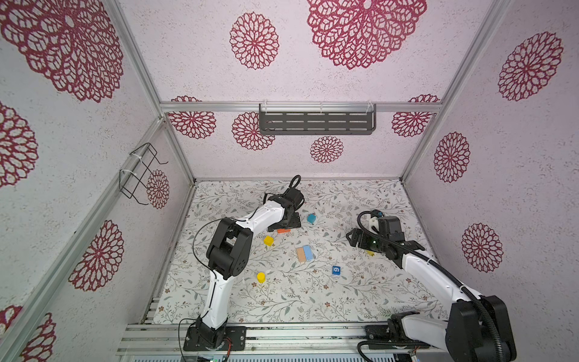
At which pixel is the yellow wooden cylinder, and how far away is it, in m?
(261, 277), 0.868 m
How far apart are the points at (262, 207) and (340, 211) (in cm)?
55.0
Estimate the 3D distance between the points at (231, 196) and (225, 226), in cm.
62.5
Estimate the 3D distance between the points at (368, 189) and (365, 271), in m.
0.471
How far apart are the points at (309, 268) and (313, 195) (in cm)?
40.3
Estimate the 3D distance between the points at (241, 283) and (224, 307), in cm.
23.4
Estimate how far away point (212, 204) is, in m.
1.135
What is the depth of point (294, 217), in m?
0.908
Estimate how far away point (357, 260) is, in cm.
94.1
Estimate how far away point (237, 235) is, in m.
0.588
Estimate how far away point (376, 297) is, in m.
0.845
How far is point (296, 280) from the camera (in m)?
0.885
